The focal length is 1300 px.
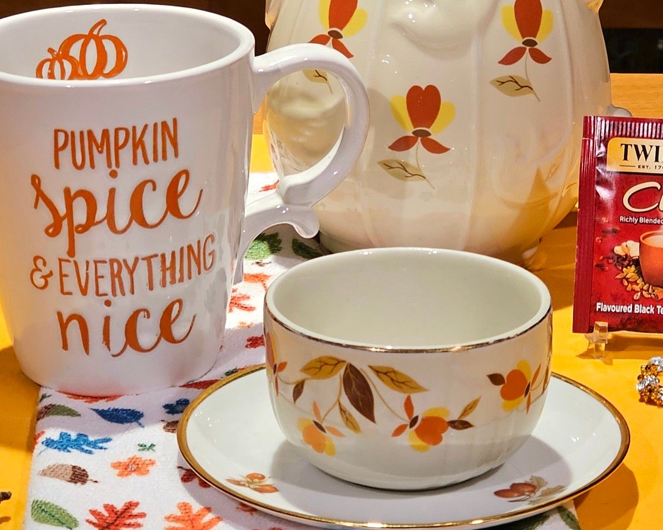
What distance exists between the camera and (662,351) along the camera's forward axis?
63 cm

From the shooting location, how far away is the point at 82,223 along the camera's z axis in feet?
1.79

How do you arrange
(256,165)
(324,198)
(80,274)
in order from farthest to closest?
(256,165), (324,198), (80,274)

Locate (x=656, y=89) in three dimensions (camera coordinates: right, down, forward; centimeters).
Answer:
(25, -13, 98)

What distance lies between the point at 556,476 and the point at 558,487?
0.4 inches

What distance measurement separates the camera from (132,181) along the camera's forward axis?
0.54m

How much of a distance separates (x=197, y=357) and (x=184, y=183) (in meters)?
0.09

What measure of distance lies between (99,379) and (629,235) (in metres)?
0.26

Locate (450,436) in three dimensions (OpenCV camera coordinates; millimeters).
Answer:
(42, 60, 458)

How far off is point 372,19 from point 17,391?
0.25 metres

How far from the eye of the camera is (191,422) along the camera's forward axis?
0.52m

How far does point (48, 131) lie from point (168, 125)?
5 centimetres

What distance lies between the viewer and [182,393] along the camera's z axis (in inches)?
23.2

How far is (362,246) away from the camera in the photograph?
2.31 feet

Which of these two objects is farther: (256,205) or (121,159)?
(256,205)

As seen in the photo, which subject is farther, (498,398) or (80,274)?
(80,274)

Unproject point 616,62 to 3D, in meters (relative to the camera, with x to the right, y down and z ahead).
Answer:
(0.36, -0.26, 1.65)

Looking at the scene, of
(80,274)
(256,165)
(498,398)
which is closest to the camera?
(498,398)

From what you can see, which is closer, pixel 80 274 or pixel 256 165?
pixel 80 274

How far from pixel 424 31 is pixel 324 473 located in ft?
0.81

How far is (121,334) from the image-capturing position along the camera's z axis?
573 millimetres

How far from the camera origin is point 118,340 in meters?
0.57

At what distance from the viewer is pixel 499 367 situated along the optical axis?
456mm
